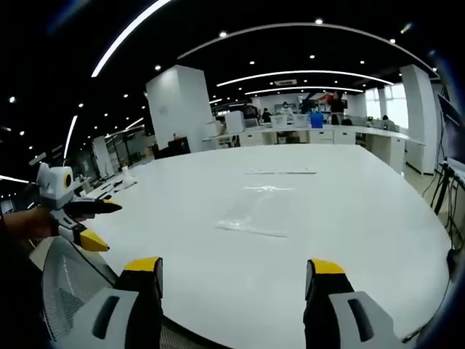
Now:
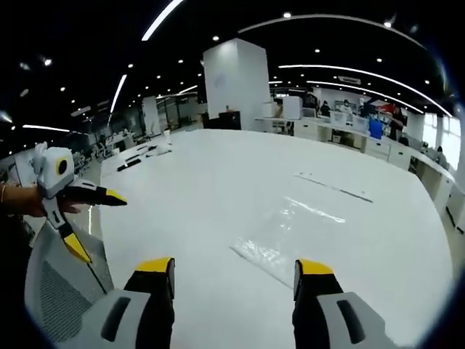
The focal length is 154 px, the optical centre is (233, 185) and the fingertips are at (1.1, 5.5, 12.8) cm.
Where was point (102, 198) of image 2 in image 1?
[101, 208]
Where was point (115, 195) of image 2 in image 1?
[111, 202]
